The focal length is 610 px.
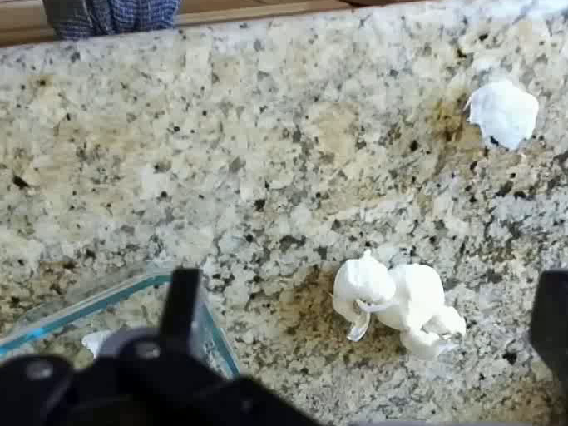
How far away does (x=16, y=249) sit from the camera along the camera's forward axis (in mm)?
420

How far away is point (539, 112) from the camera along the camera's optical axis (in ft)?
1.64

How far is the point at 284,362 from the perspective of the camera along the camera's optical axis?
1.729 ft

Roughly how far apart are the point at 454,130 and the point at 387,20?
4.12 inches

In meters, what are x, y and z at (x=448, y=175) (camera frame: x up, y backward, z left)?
(0.029, -0.499, -0.132)

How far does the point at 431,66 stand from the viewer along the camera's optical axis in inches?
17.99

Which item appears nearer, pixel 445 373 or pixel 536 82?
pixel 536 82

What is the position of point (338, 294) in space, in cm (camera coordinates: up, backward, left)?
(-6.5, -48.6, -4.3)

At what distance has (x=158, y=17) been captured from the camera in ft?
1.54

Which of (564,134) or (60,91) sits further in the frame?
(564,134)

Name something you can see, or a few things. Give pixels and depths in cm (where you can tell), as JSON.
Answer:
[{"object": "dish", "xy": [52, 327]}, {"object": "counter", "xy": [374, 307], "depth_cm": 47.6}]

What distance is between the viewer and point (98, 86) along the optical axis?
0.40m

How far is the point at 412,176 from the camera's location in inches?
19.29

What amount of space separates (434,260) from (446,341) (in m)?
0.07

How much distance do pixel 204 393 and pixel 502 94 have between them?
42.8 cm

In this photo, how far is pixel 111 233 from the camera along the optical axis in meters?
0.43

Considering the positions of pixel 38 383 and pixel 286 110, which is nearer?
pixel 38 383

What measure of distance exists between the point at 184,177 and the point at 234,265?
0.277ft
